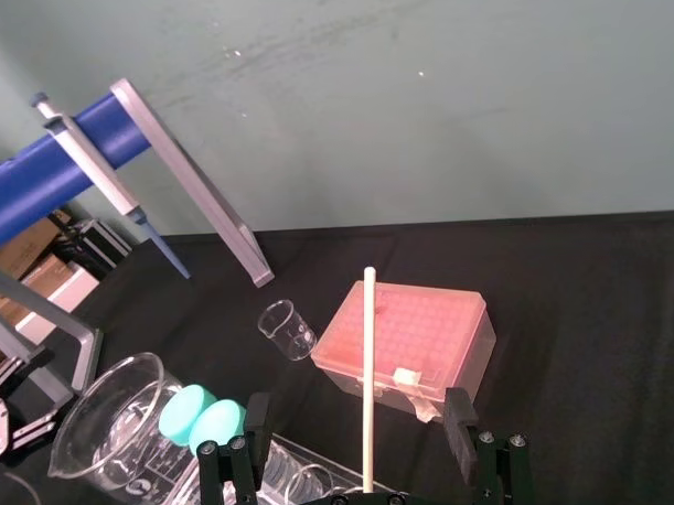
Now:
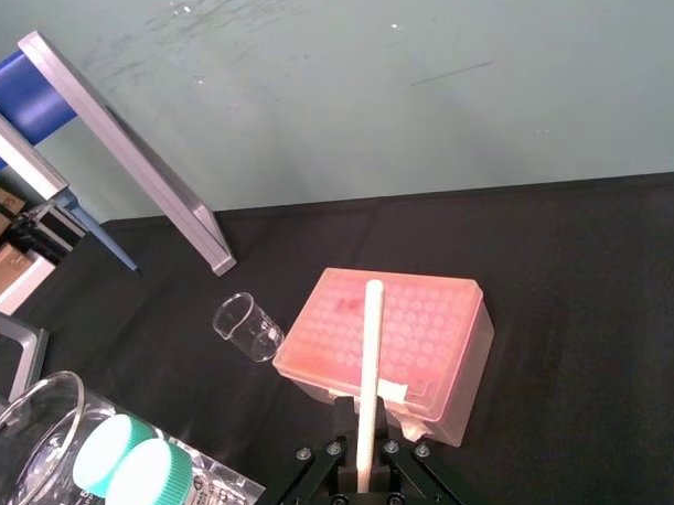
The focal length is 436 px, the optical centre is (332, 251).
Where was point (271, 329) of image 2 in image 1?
[307, 332]
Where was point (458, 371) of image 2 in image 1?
[462, 364]
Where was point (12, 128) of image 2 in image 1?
[100, 155]
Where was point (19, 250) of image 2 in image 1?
[62, 261]
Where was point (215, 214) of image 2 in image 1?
[254, 233]
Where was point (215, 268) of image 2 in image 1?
[256, 280]
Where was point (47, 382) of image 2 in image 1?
[133, 359]
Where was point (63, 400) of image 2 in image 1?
[144, 375]
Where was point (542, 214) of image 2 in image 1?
[542, 243]
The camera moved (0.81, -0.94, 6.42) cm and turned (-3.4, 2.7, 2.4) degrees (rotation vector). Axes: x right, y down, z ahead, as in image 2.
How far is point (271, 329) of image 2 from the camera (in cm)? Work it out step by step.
In image 1: (307, 332)
Lens distortion: small
Without the rotation = (307, 332) rotated by (3.4, -2.7, -2.4) degrees = (290, 307)
Disparity in y = 307 - 329 = -22 px
Pixels from centre = 307 - 251 = 56 px
Depth = (focal length · move down - pixels from centre · move ahead) / disparity = (436 · (-0.94) - 56 · 6.42) / (-22) = (-409.84 - 359.52) / (-22) = -769.36 / (-22) = 35.0 cm
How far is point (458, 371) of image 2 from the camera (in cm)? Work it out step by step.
In image 1: (462, 364)
Lens distortion: small
Without the rotation = (462, 364) rotated by (3.4, -2.7, -2.4) degrees = (442, 331)
Disparity in y = 331 - 371 = -40 px
Pixels from centre = 331 - 251 = 80 px
Depth = (focal length · move down - pixels from centre · move ahead) / disparity = (436 · (-0.94) - 80 · 6.42) / (-40) = (-409.84 - 513.6) / (-40) = -923.44 / (-40) = 23.1 cm
